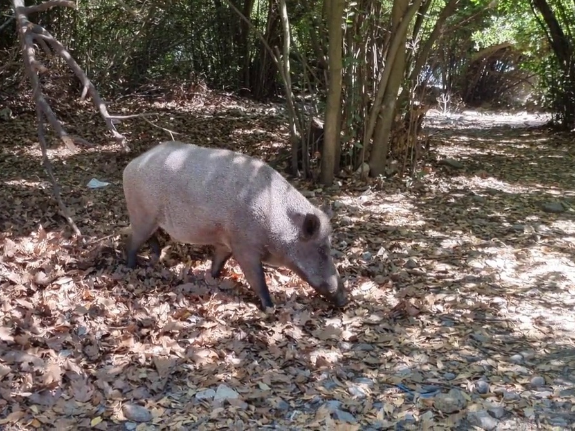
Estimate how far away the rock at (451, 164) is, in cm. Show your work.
Endpoints: (439, 160), (463, 167)
True size ≈ 38.1 cm
Size in pixels = √((463 - 439)² + (167 - 160)²) = 25 px
Focal length ≈ 710 px
Depth = focal length · true size / size in pixels = 710 · 38.1 / 25 = 1082.0 cm
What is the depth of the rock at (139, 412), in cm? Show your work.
Endpoints: (122, 408), (152, 417)
True size ≈ 18.9 cm
Size in pixels = √((152 - 122)² + (417 - 408)²) = 31 px
Depth = focal length · true size / size in pixels = 710 · 18.9 / 31 = 432.9 cm
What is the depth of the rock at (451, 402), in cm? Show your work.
Endpoints: (433, 401), (466, 401)
True size ≈ 20.4 cm
Size in pixels = 466 - 433 = 33 px
Depth = focal length · true size / size in pixels = 710 · 20.4 / 33 = 438.9 cm
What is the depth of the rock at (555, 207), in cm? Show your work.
Endpoints: (540, 206), (565, 208)
True size ≈ 29.9 cm
Size in pixels = √((565 - 540)² + (208 - 206)²) = 25 px
Depth = focal length · true size / size in pixels = 710 · 29.9 / 25 = 849.2 cm
